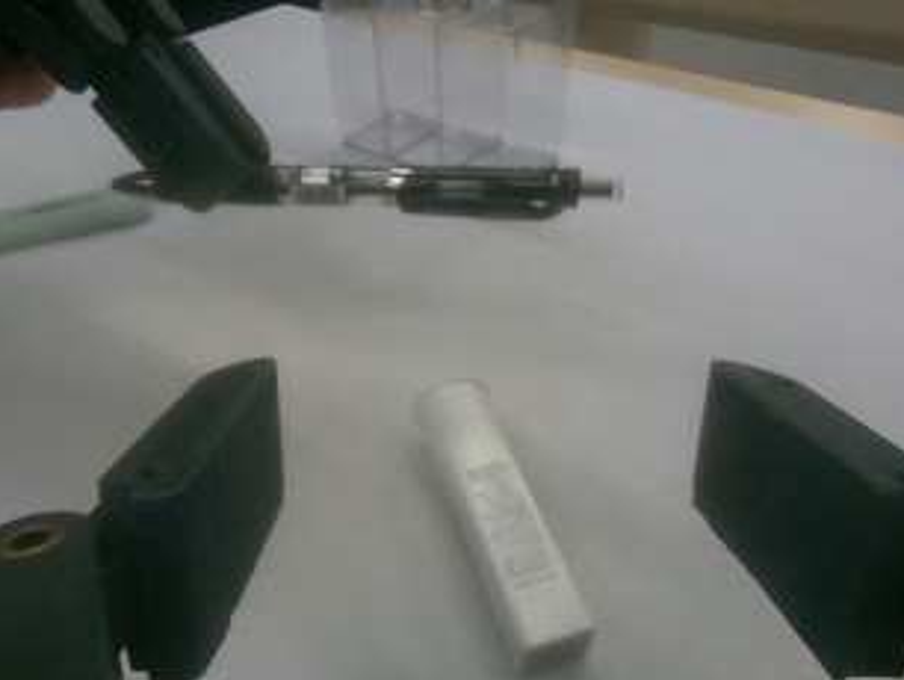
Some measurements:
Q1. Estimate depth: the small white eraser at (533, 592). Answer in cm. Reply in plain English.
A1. The small white eraser at (533, 592) sits 16.1cm from the camera.

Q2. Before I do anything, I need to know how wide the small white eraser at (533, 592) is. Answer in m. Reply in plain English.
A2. The real width of the small white eraser at (533, 592) is roughly 0.022m.

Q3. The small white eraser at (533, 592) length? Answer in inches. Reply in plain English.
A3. Tip to tip, the small white eraser at (533, 592) measures about 3.4in.

